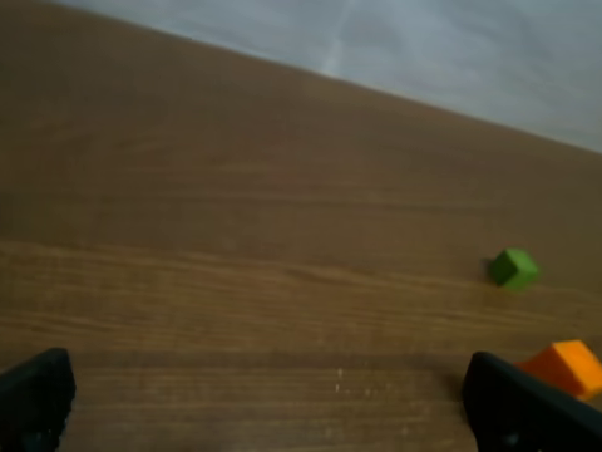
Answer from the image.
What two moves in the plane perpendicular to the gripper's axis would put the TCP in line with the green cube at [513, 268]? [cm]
21.1 right and 12.3 down
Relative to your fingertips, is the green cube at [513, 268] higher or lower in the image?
higher
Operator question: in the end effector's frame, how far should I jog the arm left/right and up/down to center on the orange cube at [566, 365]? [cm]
15.9 right and 9.1 down
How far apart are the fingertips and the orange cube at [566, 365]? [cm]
20.9
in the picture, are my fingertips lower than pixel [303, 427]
no
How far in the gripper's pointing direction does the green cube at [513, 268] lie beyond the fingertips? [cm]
25.5
